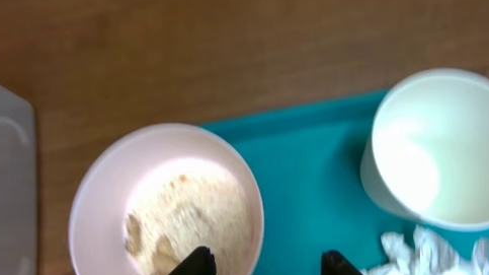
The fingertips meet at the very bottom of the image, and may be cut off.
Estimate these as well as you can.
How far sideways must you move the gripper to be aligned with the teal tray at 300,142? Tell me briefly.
Roughly 24 mm right.

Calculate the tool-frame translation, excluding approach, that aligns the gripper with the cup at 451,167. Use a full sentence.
It's 119 mm right and 33 mm down in the gripper's frame.

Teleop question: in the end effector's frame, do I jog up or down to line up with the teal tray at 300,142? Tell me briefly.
It's down in the gripper's frame.

